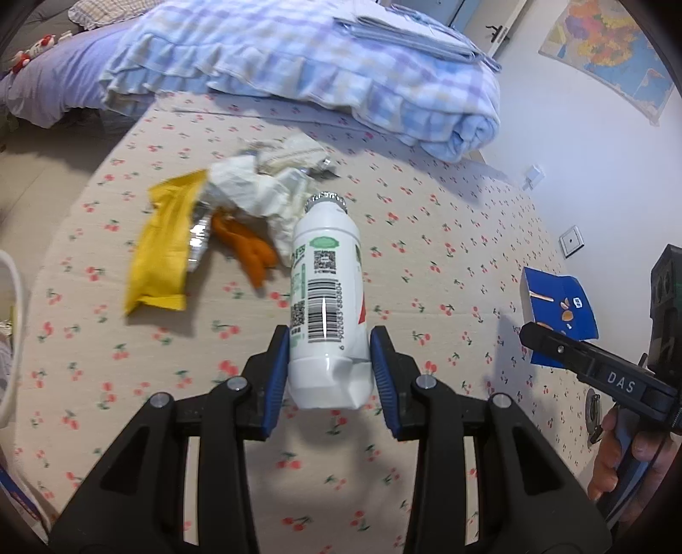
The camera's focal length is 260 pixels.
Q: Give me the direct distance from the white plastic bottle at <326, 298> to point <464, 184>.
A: About 386 mm.
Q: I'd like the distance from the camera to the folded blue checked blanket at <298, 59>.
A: About 250 mm from the camera.
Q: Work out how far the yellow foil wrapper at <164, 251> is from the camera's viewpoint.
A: Somewhere near 138 mm.
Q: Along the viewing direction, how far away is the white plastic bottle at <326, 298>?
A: 109 mm from the camera.
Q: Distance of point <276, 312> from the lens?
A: It's about 178 mm away.
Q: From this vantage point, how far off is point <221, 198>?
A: 165 mm, roughly.
